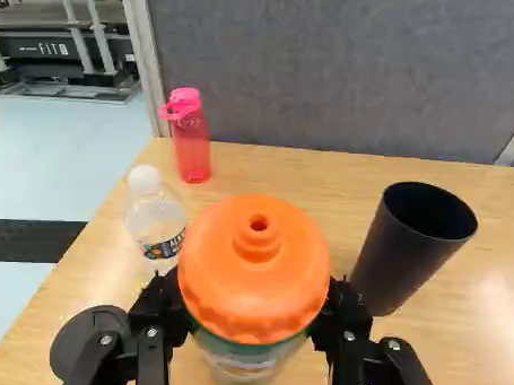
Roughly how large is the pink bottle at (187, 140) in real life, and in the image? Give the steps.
Actual size ≈ 17.0 cm
Opposite edges: (176, 89), (197, 181)
Apparent size = √((197 - 176)² + (181 - 89)²) = 94 px
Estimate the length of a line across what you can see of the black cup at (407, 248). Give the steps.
Actual size ≈ 8.2 cm
Opposite edges: (375, 214), (432, 273)
Apparent size = √((432 - 375)² + (273 - 214)²) = 82 px
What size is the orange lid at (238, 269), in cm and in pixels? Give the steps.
Actual size ≈ 6.5 cm
Opposite edges: (179, 269), (330, 269)
Apparent size = 330 - 179 = 151 px
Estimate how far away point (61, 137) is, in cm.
201.9
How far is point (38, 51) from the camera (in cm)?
226.0
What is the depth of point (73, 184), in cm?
162.9
